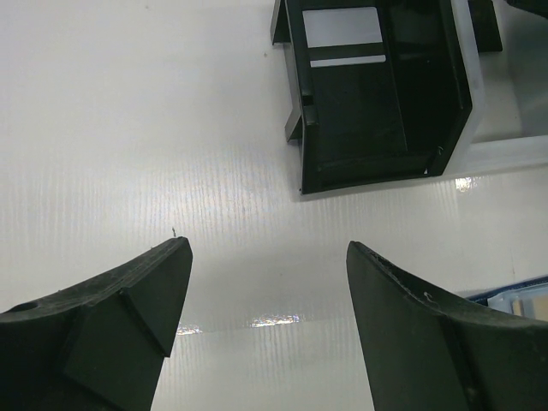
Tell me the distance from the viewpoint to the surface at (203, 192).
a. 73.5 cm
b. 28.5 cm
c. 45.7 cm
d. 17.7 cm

b

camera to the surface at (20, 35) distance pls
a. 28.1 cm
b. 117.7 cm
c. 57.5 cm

a

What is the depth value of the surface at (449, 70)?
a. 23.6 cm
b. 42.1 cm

a

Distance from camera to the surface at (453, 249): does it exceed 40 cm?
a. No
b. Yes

a

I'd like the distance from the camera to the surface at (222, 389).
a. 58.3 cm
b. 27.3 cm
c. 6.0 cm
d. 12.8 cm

b

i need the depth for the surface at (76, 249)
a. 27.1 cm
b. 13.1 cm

a

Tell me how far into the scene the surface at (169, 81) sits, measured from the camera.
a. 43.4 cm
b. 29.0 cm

b

